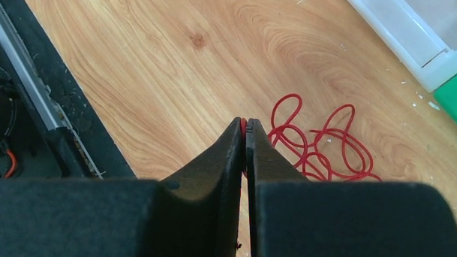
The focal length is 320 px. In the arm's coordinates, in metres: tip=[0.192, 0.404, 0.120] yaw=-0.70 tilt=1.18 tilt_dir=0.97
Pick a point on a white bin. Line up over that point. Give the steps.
White bin: at (431, 36)
Where the gripper would land: (283, 151)
Offset right in the image ≈ 0.102 m
Offset up in the image ≈ 0.064 m
Image right, in the arm's axes = (cos(yaw), sin(yaw)) = (cos(-0.70), sin(-0.70)) = (0.765, -0.644)
Image up, in the arm's axes = (-sin(yaw), cos(yaw)) = (0.644, 0.765)
Move = offset right × image right + offset up × image up = 0.102 × (0.765, -0.644) + 0.064 × (0.644, 0.765) = (0.119, -0.017) m
New position = tip + move = (0.192, 0.404) + (0.119, -0.017) = (0.311, 0.387) m
Distance to move = √(0.119² + (-0.017)²) = 0.120 m
Lined up before the move (within 0.02 m)? 0.120 ≥ 0.02, so no
